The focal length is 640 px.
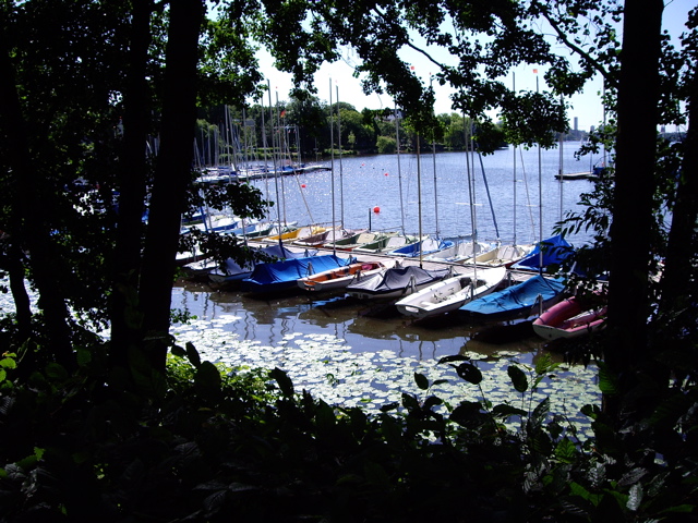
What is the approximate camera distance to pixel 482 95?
645 centimetres

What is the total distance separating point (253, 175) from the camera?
178 ft

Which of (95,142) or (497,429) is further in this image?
(95,142)

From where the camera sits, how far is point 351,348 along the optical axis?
52.9ft

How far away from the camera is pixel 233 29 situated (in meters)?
8.36

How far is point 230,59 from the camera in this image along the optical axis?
868cm

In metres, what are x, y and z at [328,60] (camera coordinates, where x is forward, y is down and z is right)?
(7.49, -2.36, -0.24)

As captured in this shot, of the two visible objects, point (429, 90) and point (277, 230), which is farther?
point (277, 230)

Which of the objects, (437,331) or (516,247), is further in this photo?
(516,247)

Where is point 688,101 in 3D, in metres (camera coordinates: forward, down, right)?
(4.86, -1.22, 2.59)

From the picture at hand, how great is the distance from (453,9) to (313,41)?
5.63 feet

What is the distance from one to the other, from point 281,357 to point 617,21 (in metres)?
11.7

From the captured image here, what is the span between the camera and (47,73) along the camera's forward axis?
24.1ft

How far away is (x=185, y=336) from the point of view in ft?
55.6

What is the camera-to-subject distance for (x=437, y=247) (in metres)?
25.6

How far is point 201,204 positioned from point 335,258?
15067 millimetres

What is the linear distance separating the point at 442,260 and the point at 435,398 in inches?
836

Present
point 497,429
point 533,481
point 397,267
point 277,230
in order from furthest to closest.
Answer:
point 277,230
point 397,267
point 497,429
point 533,481

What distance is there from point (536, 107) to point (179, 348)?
18.1 feet

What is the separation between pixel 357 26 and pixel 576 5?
2.53 meters

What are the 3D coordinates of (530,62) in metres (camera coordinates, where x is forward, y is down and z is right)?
(5.97, -1.86, 1.70)

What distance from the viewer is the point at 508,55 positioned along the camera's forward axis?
6020 mm

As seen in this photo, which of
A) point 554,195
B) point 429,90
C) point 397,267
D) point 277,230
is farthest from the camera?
point 554,195
